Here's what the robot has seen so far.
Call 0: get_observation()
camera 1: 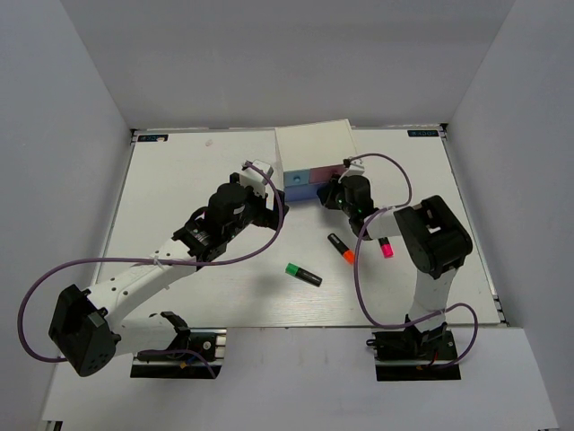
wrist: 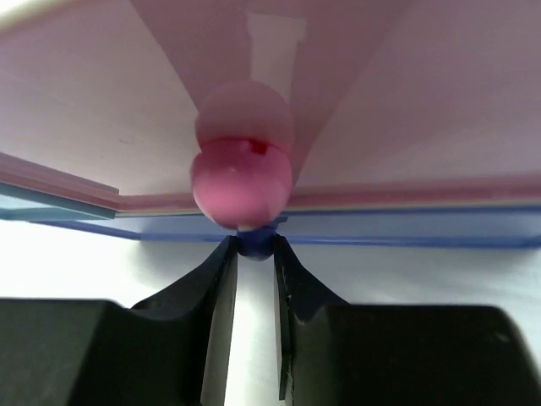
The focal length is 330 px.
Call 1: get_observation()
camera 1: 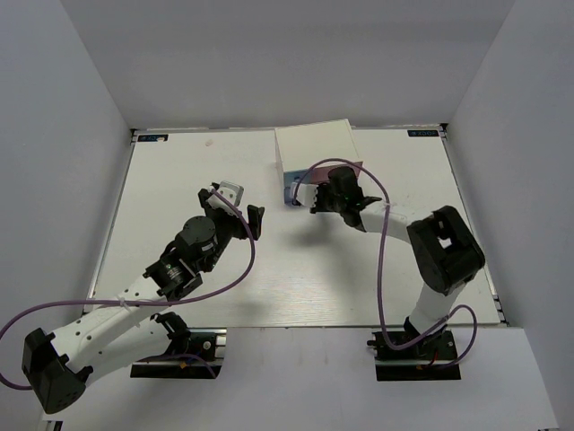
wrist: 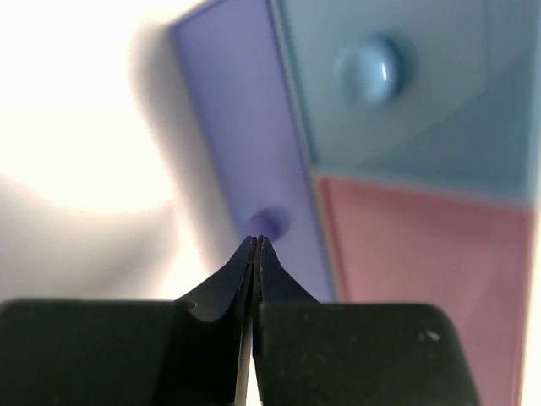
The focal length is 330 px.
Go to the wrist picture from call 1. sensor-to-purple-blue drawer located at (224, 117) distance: 0.172 m
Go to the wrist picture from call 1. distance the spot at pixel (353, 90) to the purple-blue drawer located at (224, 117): 0.089 m
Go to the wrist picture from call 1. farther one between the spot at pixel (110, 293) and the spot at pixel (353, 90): the spot at pixel (110, 293)
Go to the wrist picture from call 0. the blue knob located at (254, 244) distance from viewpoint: 0.138 m
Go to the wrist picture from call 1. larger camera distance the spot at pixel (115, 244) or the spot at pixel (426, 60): the spot at pixel (115, 244)
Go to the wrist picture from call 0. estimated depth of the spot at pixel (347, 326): 0.032 m
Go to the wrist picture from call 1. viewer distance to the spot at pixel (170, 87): 0.178 m
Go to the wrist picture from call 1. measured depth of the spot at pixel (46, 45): 0.141 m
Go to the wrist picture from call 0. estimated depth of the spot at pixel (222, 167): 0.084 m
